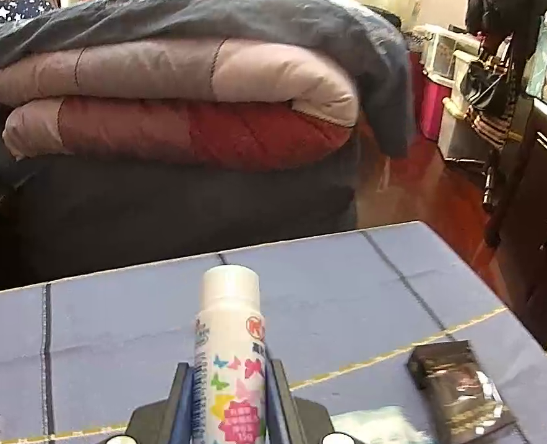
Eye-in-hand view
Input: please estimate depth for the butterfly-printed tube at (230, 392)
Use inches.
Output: Looks like 3.9 inches.
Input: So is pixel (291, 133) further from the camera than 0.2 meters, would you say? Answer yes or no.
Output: yes
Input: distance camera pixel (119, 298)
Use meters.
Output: The depth is 0.299 meters.
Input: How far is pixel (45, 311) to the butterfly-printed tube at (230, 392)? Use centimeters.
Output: Roughly 25.3 centimeters in a straight line.
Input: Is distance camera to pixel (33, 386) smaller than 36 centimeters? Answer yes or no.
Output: yes
